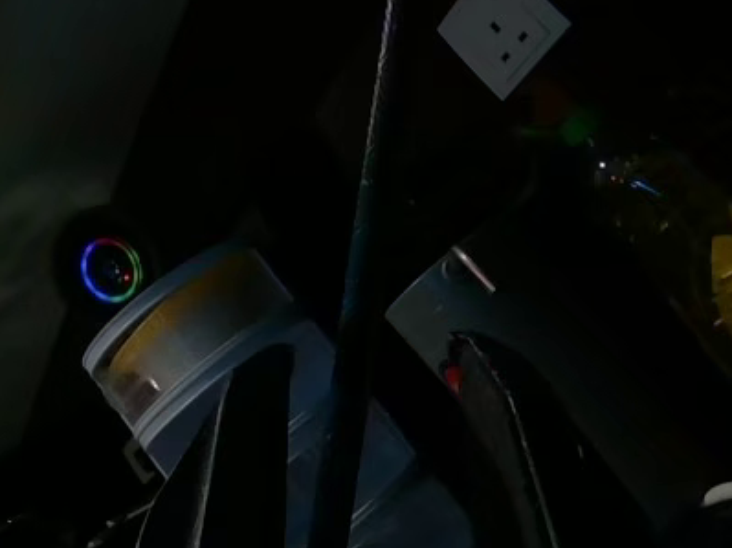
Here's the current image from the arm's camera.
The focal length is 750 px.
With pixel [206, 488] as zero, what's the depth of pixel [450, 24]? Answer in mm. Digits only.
492
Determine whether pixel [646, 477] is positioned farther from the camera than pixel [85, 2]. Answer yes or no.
no
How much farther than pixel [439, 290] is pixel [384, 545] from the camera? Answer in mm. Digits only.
130
